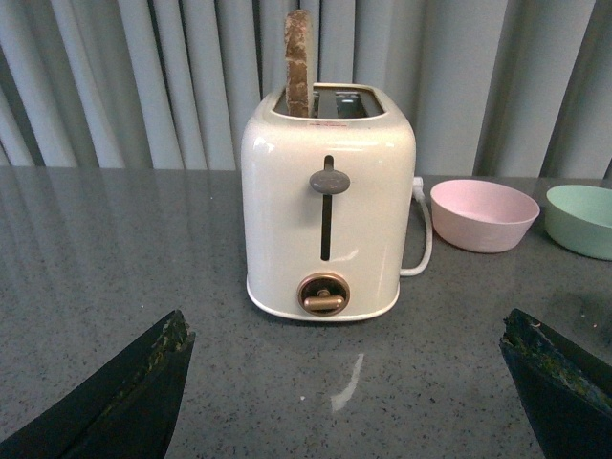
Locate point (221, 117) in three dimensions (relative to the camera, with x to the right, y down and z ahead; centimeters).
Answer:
(-12.7, -17.8, 57.5)

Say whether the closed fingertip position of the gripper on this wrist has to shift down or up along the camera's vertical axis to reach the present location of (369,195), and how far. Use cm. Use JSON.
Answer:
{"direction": "up", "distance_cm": 4.7}

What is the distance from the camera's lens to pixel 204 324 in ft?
1.025

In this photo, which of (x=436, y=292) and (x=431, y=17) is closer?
(x=436, y=292)

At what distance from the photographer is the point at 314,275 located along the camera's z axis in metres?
0.275

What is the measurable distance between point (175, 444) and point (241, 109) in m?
0.464

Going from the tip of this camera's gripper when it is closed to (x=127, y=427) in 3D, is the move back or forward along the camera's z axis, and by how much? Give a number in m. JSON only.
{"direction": "back", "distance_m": 0.030}

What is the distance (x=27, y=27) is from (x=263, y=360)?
22.66 inches

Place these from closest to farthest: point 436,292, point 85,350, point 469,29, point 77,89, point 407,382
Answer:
point 407,382 < point 85,350 < point 436,292 < point 469,29 < point 77,89

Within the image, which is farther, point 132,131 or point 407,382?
point 132,131

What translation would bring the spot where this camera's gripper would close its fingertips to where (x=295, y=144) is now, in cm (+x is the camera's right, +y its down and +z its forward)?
(-1.5, -7.8, 13.8)

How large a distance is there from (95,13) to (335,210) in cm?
50.0

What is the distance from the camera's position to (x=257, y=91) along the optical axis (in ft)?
1.826

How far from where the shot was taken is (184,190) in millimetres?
548

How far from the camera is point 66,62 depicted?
0.558 metres

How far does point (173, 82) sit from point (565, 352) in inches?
22.97

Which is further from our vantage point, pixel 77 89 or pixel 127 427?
pixel 77 89

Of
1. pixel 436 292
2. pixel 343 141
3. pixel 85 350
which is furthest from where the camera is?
pixel 436 292

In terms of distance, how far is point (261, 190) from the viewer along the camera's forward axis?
255 mm

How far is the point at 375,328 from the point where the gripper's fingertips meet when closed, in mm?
222

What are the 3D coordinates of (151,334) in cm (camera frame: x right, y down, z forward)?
(-3.4, 2.2, 8.5)

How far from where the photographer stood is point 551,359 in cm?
8.1

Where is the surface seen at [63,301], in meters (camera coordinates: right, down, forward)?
(-0.215, 0.059, 0.336)

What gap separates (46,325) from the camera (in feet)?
1.015

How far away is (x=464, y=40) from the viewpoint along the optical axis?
512 millimetres

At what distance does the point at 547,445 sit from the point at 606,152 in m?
0.684

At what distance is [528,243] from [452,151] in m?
0.222
